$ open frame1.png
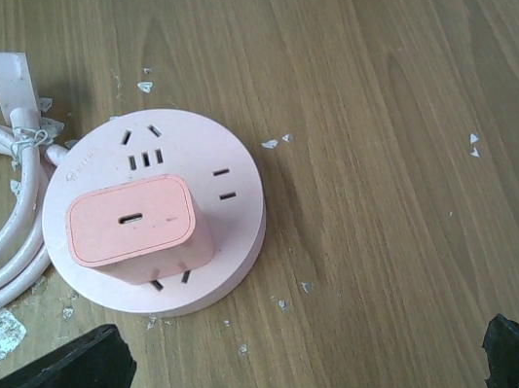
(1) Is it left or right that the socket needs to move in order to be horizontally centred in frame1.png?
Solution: right
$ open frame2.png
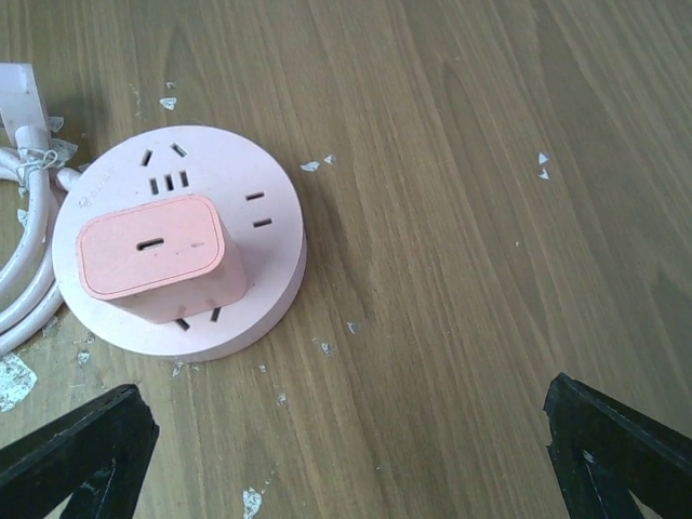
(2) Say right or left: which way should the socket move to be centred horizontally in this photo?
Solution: right
